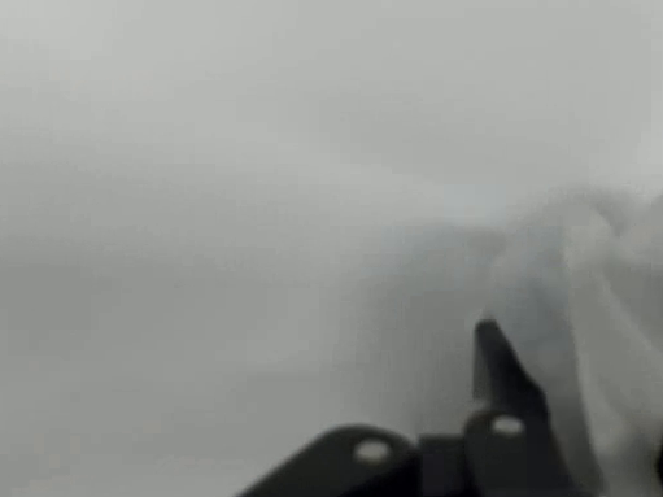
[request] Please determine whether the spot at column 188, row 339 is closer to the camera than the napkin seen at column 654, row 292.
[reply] No
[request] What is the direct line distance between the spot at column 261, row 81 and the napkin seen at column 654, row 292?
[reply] Approximately 7.7 centimeters.
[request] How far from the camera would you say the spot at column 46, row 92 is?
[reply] About 17.0 centimeters from the camera.
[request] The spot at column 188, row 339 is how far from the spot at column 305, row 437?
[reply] Approximately 3.1 centimeters.
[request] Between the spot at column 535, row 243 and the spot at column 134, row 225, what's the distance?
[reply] About 7.3 centimeters.
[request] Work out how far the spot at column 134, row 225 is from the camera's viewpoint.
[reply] Roughly 17.7 centimeters from the viewpoint.
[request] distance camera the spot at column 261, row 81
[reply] 17.2 centimeters from the camera.
